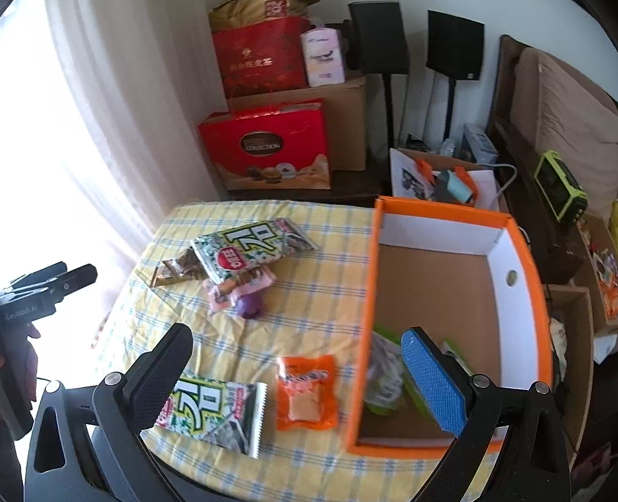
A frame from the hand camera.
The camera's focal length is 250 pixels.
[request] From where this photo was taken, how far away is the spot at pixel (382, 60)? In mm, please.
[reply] 522 mm.
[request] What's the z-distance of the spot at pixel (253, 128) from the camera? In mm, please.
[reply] 550 mm.
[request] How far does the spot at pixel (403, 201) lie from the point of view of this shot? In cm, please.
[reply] 25.9 cm.
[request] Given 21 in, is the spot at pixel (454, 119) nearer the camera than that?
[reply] No.
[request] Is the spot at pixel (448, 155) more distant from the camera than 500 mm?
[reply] Yes.
